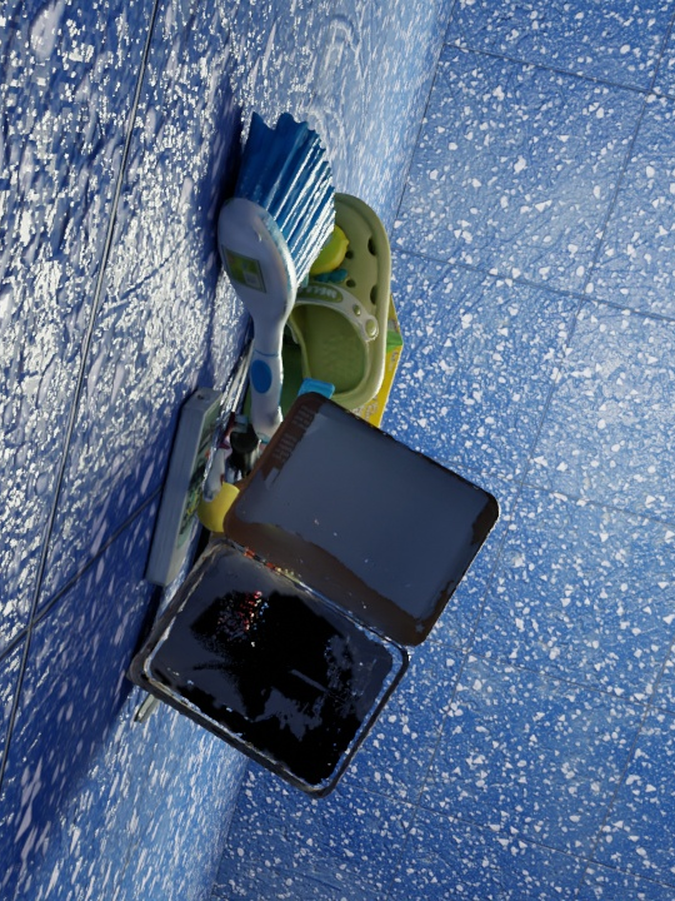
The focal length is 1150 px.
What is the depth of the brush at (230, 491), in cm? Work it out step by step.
Opposite edges: (320, 380), (203, 527)
Physical size across the line of sight: about 16.3 cm
Apparent size = sqrt((320 - 203)^2 + (527 - 380)^2) = 188 px
Depth = focal length * physical size / apparent size = 1150 * 16.3 / 188 = 99.7 cm
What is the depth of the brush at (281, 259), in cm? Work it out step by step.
Opposite edges: (325, 149), (252, 427)
Physical size across the line of sight: about 20.0 cm
Apparent size = sqrt((325 - 252)^2 + (427 - 149)^2) = 287 px
Depth = focal length * physical size / apparent size = 1150 * 20.0 / 287 = 80.1 cm
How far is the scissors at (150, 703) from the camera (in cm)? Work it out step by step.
Opposite edges: (227, 484), (132, 721)
Physical size across the line of sight: about 21.3 cm
Apparent size = sqrt((227 - 132)^2 + (721 - 484)^2) = 255 px
Depth = focal length * physical size / apparent size = 1150 * 21.3 / 255 = 96.1 cm
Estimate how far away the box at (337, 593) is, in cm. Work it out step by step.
Opposite edges: (412, 448), (229, 745)
Physical size across the line of sight: about 26.2 cm
Apparent size = sqrt((412 - 229)^2 + (745 - 448)^2) = 349 px
Depth = focal length * physical size / apparent size = 1150 * 26.2 / 349 = 86.3 cm
